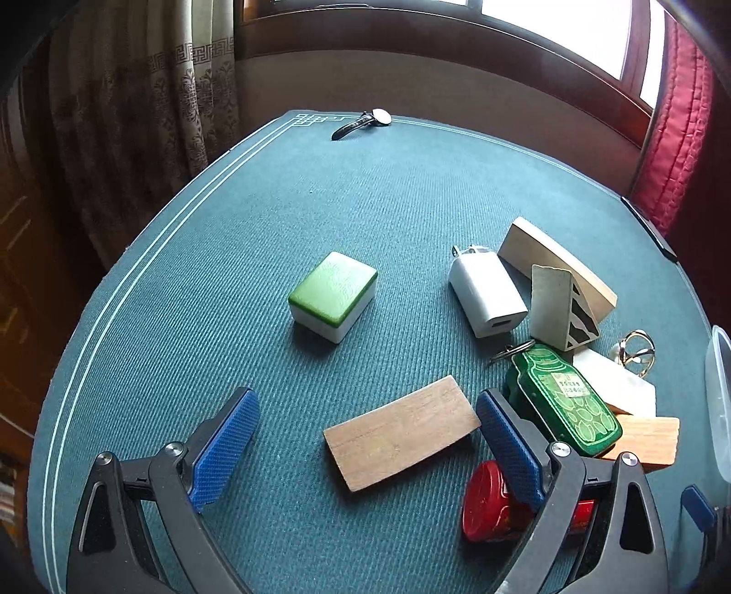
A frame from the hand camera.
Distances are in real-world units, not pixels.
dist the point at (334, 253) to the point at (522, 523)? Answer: about 5.7 inches
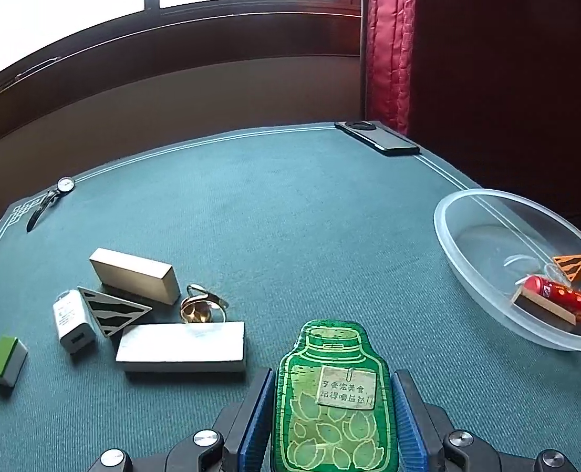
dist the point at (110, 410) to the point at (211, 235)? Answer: about 7.3 inches
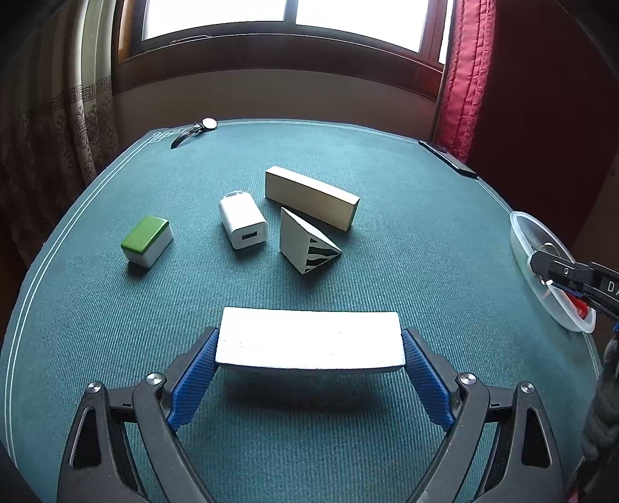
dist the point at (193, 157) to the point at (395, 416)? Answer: about 14.5 inches
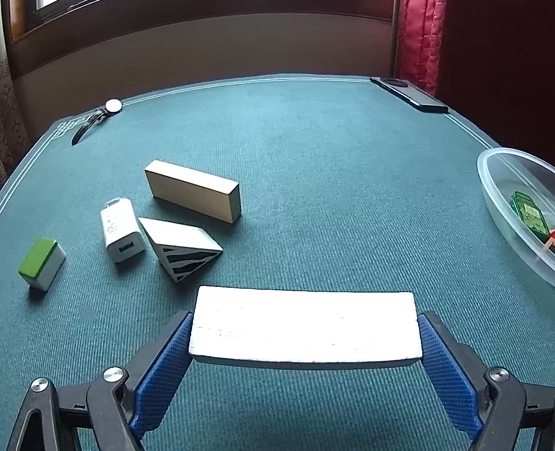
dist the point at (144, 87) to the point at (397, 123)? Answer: about 22.8 inches
